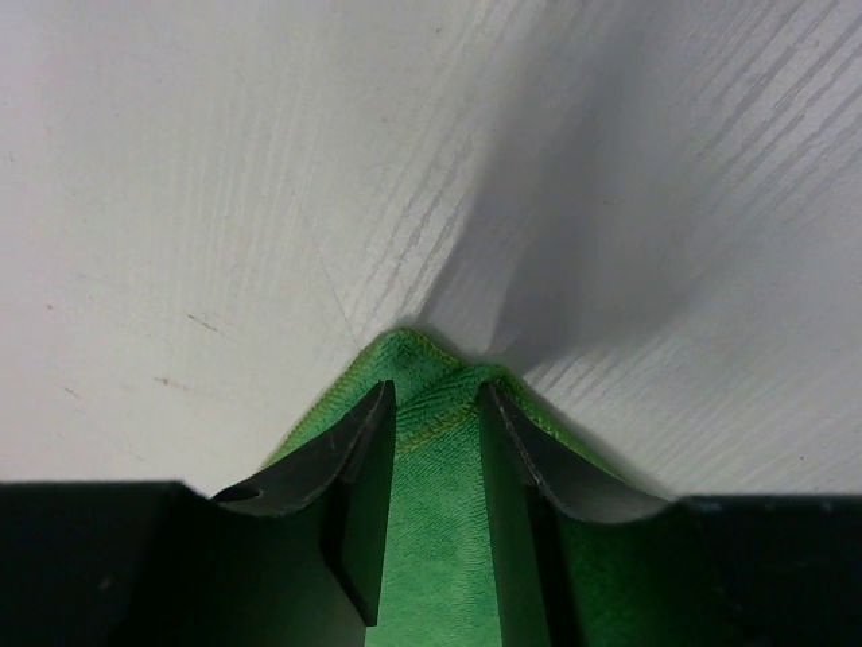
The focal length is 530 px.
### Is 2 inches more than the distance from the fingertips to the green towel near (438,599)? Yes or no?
no

